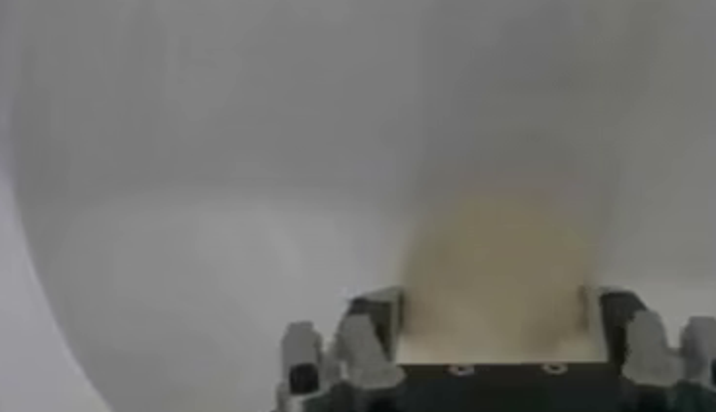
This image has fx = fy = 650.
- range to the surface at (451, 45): 225 millimeters.
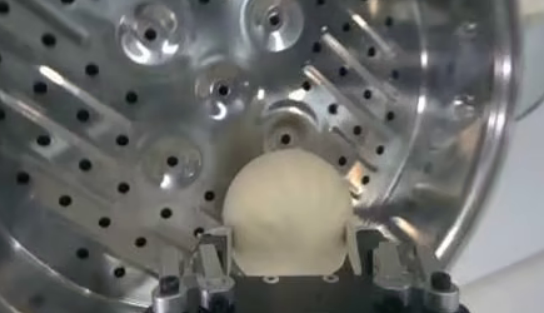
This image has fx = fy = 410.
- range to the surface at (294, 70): 253 millimeters.
